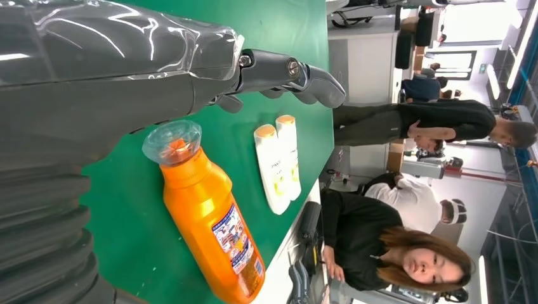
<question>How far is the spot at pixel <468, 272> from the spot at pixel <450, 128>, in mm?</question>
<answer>924 millimetres</answer>
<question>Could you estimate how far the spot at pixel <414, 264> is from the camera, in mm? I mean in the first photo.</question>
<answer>906 millimetres</answer>
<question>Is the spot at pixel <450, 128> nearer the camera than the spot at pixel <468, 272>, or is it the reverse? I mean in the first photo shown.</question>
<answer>the spot at pixel <468, 272></answer>
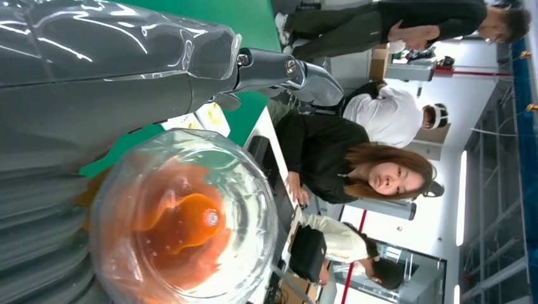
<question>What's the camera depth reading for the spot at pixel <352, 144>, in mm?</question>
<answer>929 millimetres</answer>
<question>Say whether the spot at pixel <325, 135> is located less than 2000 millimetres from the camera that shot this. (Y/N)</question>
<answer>Y</answer>
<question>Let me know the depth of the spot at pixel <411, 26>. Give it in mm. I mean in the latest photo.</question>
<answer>1428 millimetres</answer>
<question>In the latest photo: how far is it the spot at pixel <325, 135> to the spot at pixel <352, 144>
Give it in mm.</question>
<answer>96 millimetres</answer>
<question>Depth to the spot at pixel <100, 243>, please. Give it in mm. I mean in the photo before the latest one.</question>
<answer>244 millimetres</answer>
